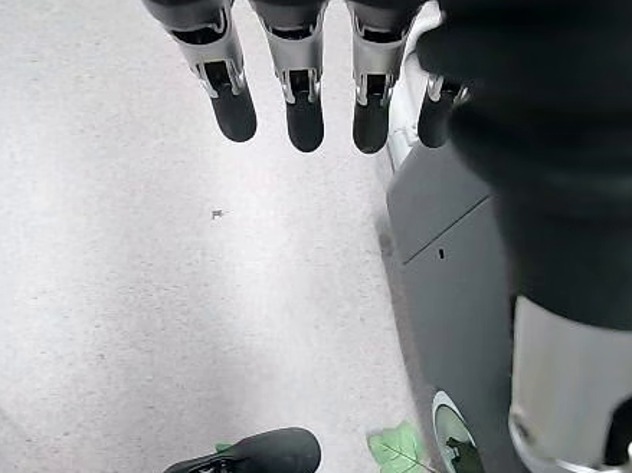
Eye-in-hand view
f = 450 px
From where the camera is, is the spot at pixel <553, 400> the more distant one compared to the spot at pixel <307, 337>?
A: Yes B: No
B: No

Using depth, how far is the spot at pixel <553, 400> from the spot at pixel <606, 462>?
0.020m.

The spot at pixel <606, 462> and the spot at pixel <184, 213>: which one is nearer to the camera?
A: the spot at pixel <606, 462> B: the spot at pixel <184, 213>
A: the spot at pixel <606, 462>

